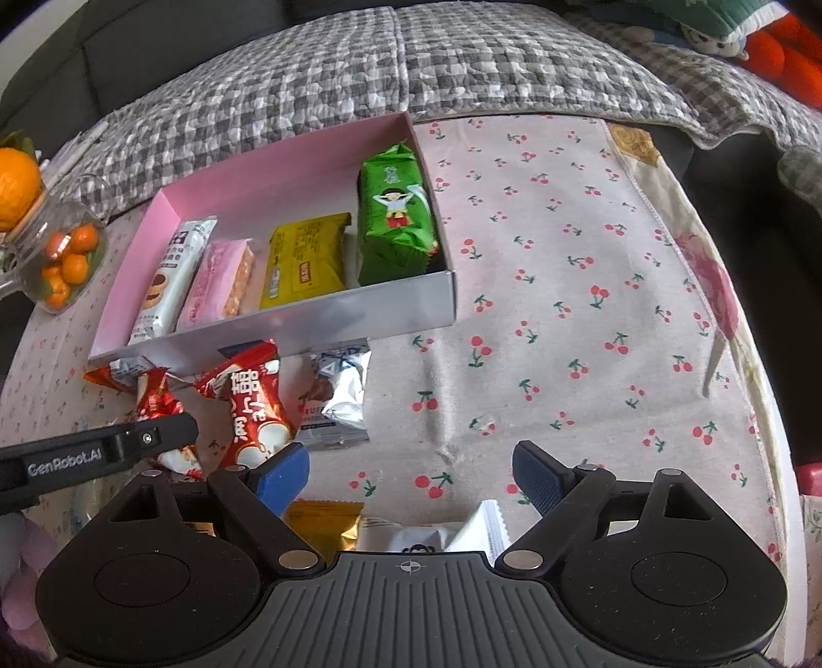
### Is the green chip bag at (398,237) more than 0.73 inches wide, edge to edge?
Yes.

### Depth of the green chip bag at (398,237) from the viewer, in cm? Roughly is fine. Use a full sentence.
The z-distance from the camera to the green chip bag at (398,237) is 18 centimetres.

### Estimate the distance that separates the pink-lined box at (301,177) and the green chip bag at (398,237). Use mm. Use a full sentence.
In the real scene, the pink-lined box at (301,177) and the green chip bag at (398,237) are separated by 198 millimetres, point to point.

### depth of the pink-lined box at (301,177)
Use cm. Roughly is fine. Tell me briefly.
The pink-lined box at (301,177) sits 32 centimetres from the camera.

